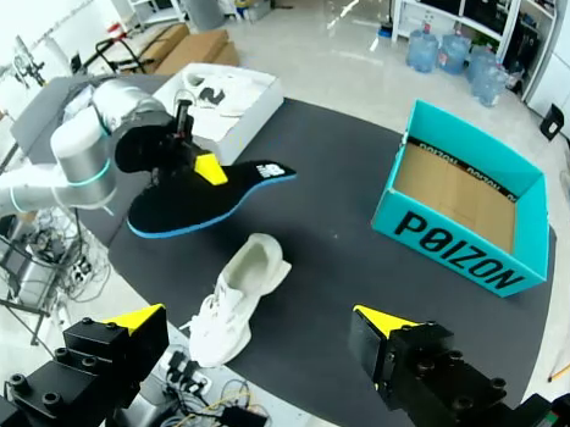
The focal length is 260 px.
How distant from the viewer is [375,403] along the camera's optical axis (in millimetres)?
389

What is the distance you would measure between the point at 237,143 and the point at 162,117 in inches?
13.19

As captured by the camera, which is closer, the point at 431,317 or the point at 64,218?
the point at 431,317

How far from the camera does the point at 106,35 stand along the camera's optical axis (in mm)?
3058

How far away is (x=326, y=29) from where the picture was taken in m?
2.422

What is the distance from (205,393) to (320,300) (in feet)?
2.947

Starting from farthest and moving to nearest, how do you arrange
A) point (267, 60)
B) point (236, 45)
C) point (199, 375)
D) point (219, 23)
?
point (219, 23) → point (236, 45) → point (267, 60) → point (199, 375)

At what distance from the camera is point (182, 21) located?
307.0cm

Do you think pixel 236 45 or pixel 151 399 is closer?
pixel 151 399

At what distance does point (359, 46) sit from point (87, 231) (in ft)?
9.891

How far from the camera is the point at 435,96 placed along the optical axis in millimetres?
1791

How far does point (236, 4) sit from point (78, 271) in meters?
3.545

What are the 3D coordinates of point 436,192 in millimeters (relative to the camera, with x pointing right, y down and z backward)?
(376, -54, -560)

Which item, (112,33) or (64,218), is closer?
(64,218)

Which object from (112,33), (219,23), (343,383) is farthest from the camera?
(112,33)

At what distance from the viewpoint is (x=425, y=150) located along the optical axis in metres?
0.611

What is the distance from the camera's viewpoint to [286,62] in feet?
7.059

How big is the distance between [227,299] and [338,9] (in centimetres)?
390.1

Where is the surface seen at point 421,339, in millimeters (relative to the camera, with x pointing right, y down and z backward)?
(47, 42, -70)

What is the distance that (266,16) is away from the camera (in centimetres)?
277.3

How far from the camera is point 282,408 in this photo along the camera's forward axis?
0.909 meters

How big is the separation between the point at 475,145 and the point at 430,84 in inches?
74.52

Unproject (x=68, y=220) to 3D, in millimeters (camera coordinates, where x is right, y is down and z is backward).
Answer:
(-1671, 42, -1495)
